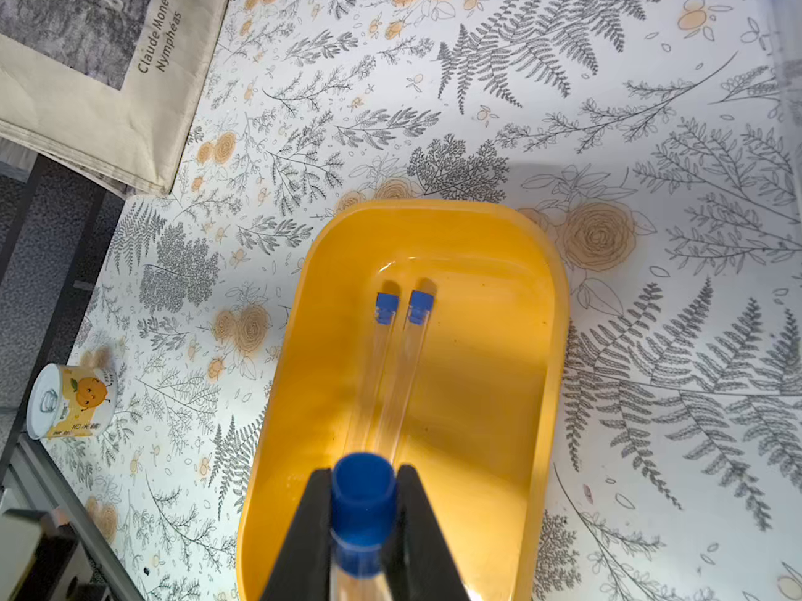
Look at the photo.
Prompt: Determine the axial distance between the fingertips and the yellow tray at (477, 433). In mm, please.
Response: 115 mm

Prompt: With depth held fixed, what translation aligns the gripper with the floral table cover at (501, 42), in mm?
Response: Right 105 mm / up 82 mm

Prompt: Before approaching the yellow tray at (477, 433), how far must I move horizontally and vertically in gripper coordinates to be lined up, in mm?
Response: Right 70 mm / down 111 mm

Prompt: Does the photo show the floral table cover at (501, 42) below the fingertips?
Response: No

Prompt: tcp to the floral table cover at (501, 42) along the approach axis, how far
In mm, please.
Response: 282 mm

